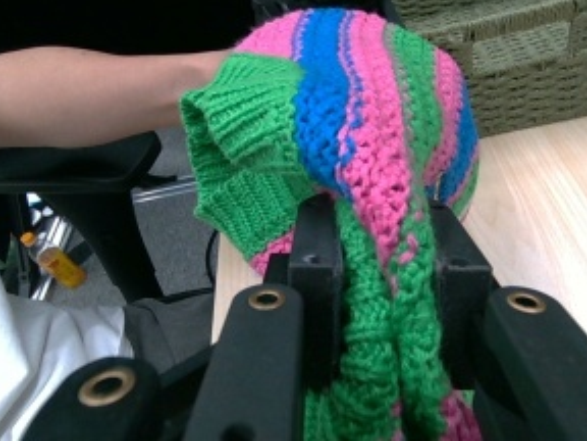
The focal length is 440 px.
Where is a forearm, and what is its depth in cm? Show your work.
Pixel: (58, 96)
Opposite edges: (95, 52), (97, 144)
Size in the image = √((97 - 95)² + (144 - 52)²) = 92 px
Real size ≈ 8.2 cm
Depth = focal length · real size / size in the image = 440 · 8.2 / 92 = 39.2 cm
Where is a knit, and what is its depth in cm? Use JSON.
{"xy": [331, 113], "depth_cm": 9.0}
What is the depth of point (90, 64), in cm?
38.0
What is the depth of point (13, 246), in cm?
126.4
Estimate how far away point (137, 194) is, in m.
1.51
